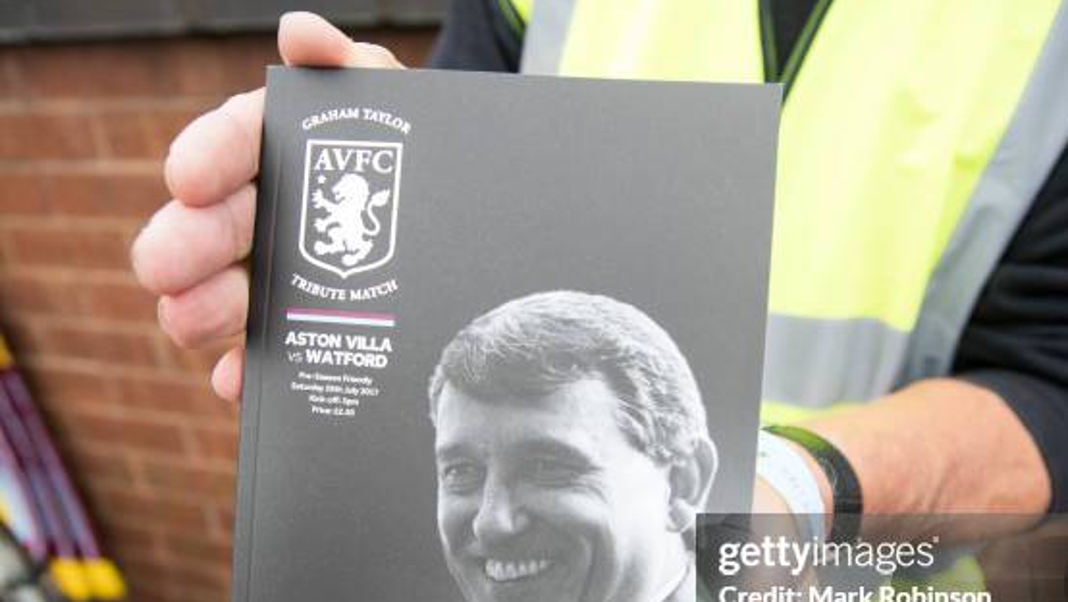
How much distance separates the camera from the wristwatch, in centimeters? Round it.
45 cm.
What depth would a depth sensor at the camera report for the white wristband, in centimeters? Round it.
43 cm.
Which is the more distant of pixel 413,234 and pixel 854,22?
Pixel 854,22.
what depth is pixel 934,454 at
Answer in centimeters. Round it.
50 cm.
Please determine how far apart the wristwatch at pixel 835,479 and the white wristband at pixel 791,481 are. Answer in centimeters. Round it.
3 cm.
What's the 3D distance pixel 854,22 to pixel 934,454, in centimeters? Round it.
21 cm.
